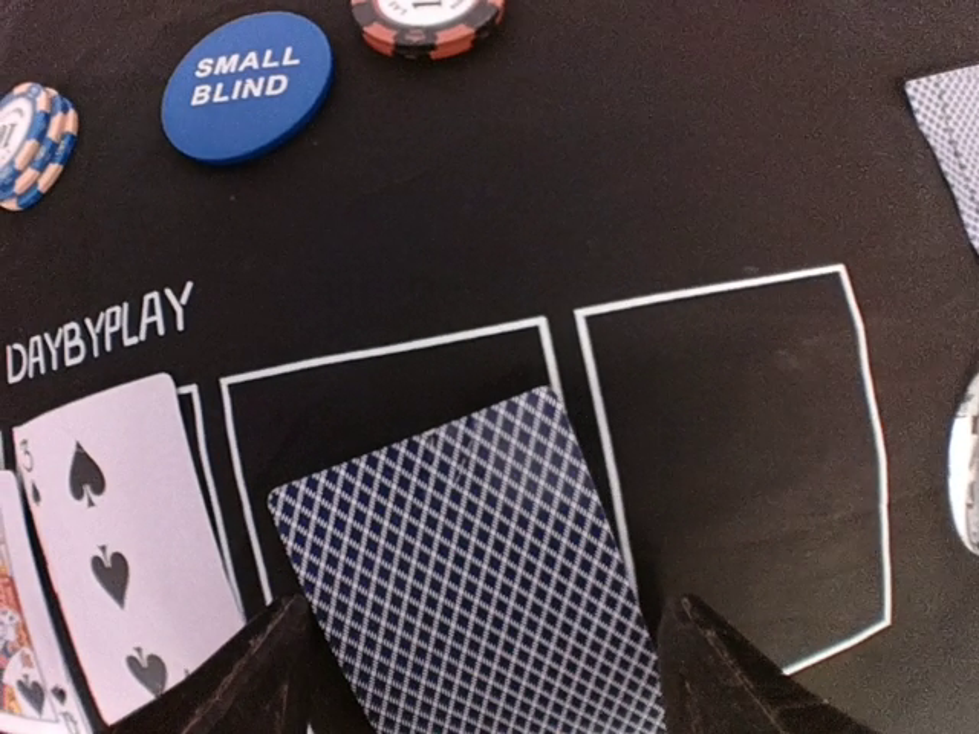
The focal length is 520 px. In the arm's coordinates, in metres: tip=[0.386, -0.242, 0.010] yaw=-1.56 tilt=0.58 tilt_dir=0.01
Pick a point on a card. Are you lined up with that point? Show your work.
Card: pixel (103, 462)
Where the gripper would land: (486, 622)
Error right in the image: about -0.091 m
Error up in the image: about 0.028 m
Image right, in the arm's axes = (cos(yaw), sin(yaw)) = (cos(-1.56), sin(-1.56)) = (0.011, -1.000)
Image up, in the arm's axes = (-sin(yaw), cos(yaw)) = (1.000, 0.011)
Move = error right * image right + error up * image up = -0.091 * (0.011, -1.000) + 0.028 * (1.000, 0.011) = (0.027, 0.091) m
Goal = tip + move = (0.386, -0.242) + (0.027, 0.091) = (0.413, -0.151) m
Length of the move = sqrt(0.027^2 + 0.091^2) = 0.095 m
Lined up (within 0.02 m)? 0.095 >= 0.02, so no
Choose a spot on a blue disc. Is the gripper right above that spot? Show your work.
Blue disc: pixel (253, 83)
Where the gripper would land: (486, 622)
Error right in the image: about -0.059 m
Error up in the image: about 0.123 m
Image right, in the arm's axes = (cos(yaw), sin(yaw)) = (cos(-1.56), sin(-1.56)) = (0.011, -1.000)
Image up, in the arm's axes = (-sin(yaw), cos(yaw)) = (1.000, 0.011)
Move = error right * image right + error up * image up = -0.059 * (0.011, -1.000) + 0.123 * (1.000, 0.011) = (0.122, 0.060) m
Goal = tip + move = (0.386, -0.242) + (0.122, 0.060) = (0.508, -0.182) m
Length of the move = sqrt(0.122^2 + 0.060^2) = 0.136 m
Lined up (within 0.02 m)? 0.136 >= 0.02, so no
